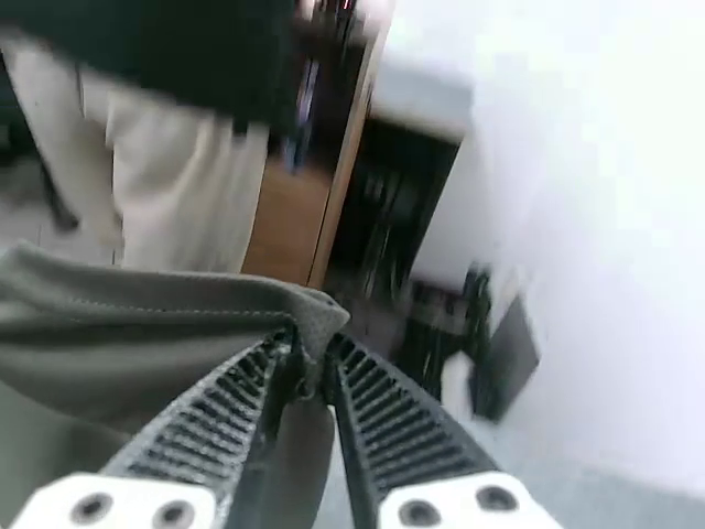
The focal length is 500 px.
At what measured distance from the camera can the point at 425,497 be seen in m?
0.075

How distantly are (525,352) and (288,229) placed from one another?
572 mm

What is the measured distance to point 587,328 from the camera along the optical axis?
2.645 ft

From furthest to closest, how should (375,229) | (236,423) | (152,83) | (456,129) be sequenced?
(375,229)
(456,129)
(152,83)
(236,423)

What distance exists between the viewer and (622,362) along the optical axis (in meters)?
0.706

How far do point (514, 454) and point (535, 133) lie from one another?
804 mm

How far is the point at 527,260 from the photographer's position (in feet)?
3.521

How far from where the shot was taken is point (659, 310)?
648mm

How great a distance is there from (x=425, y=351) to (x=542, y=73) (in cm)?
80.1

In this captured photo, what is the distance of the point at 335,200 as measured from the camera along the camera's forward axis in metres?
1.119

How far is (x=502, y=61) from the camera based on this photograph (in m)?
1.268

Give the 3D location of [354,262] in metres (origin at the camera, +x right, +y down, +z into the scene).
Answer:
(0.027, 0.021, 1.651)

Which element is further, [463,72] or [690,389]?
[463,72]

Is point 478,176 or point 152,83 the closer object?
point 152,83

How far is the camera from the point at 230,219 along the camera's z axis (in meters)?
0.709

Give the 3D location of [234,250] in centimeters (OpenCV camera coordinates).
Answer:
(-17.0, -0.9, 75.7)

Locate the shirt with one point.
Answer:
[133,332]

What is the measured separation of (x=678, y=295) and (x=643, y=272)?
75 millimetres
